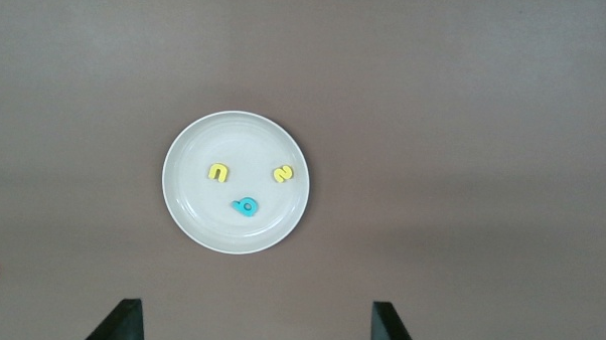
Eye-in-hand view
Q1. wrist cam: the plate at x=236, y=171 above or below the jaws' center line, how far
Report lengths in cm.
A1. 1.1 cm up

